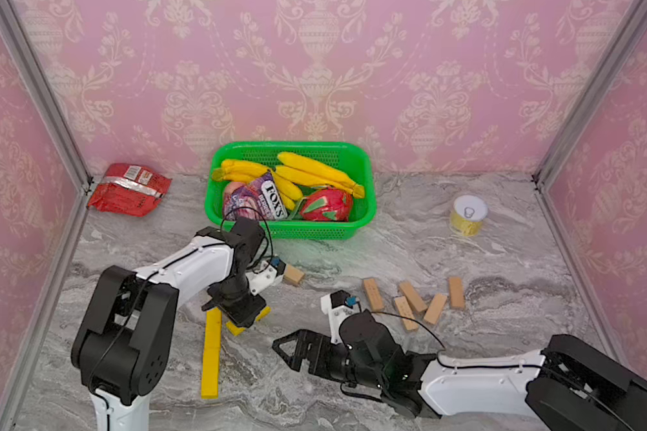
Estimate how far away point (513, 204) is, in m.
1.177
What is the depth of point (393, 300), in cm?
99.7
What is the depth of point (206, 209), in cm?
105.2
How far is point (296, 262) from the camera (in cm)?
107.1
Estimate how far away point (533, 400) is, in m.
0.473
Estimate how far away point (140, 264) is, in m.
1.070
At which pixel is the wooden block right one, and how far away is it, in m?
(374, 295), 1.001 m
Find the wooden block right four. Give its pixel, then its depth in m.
(456, 283), 1.031 m
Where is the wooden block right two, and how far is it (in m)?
(416, 302), 0.991 m
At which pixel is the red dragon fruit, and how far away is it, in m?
(330, 203), 1.058 m
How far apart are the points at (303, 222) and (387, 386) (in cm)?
48.6
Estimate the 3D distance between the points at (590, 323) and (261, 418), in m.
0.689
